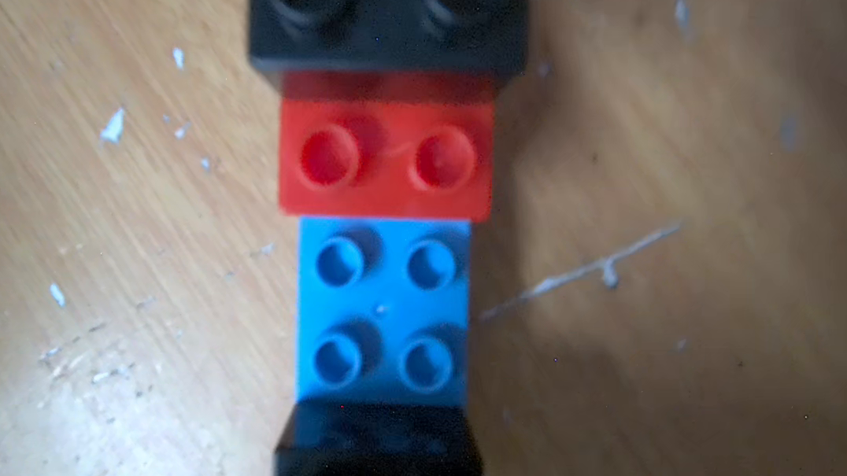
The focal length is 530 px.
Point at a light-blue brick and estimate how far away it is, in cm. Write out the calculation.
Pixel: (380, 269)
Edges: (298, 309), (468, 313)
Apparent size = sqrt((468 - 298)**2 + (313 - 309)**2) = 170 px
Physical size ~ 2.8 cm
Depth = focal length * physical size / apparent size = 530 * 2.8 / 170 = 8.7 cm
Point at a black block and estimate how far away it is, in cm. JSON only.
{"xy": [412, 472], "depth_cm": 7.5}
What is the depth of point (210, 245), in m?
0.121
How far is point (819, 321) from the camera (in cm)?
11.2
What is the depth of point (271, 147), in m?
0.120
